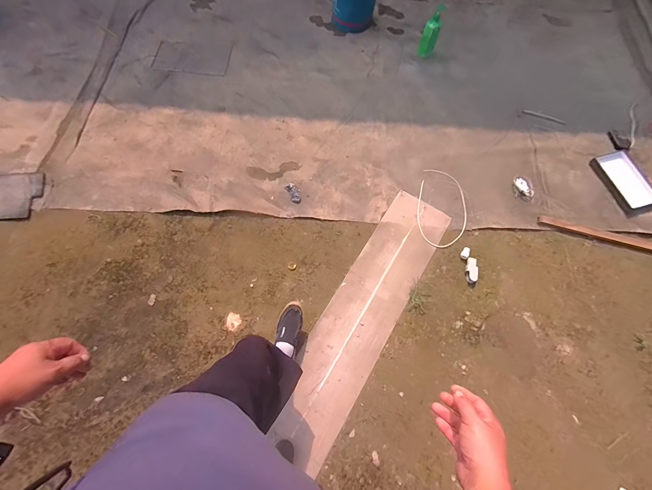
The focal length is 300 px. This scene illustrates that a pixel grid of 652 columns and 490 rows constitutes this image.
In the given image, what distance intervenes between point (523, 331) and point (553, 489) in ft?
1.800

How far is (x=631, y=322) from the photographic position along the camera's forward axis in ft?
4.116

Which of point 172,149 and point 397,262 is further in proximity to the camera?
point 172,149

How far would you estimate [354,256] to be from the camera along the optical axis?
4.505 feet

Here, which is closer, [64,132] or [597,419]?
[597,419]

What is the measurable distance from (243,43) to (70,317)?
1669 millimetres

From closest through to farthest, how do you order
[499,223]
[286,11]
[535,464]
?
[535,464]
[499,223]
[286,11]

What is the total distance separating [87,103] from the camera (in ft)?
5.127

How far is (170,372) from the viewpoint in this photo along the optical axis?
1187mm

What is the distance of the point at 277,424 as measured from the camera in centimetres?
110.9

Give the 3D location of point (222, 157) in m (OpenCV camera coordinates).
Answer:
(-0.516, -0.437, 1.495)

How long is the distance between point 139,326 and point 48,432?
45.0 cm

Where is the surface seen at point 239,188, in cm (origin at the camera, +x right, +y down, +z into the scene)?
(-42.0, -27.6, 146.3)

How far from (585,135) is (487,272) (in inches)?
39.16

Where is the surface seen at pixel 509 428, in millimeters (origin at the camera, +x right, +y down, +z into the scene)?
(706, 704, 1134)

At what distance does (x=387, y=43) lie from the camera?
1.798m

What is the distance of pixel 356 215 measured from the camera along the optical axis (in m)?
1.437

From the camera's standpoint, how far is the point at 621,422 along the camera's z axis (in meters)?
1.116

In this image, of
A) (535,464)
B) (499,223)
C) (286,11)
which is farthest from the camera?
(286,11)

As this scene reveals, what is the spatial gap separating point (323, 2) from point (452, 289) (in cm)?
190.7

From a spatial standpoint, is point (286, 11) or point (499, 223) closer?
point (499, 223)

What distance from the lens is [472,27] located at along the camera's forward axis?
1807mm

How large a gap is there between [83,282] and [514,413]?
184.6 cm
